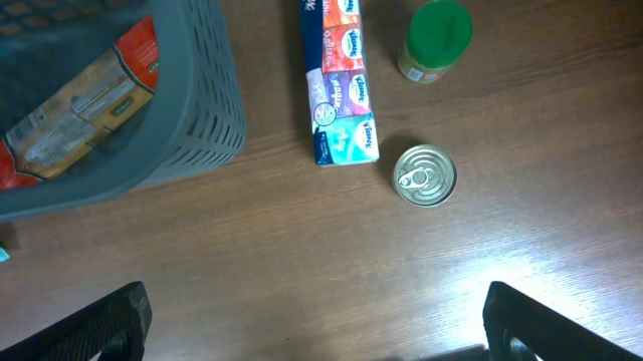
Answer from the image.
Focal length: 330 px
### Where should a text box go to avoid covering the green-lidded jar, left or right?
left

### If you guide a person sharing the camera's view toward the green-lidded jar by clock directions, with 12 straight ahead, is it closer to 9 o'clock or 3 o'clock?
3 o'clock

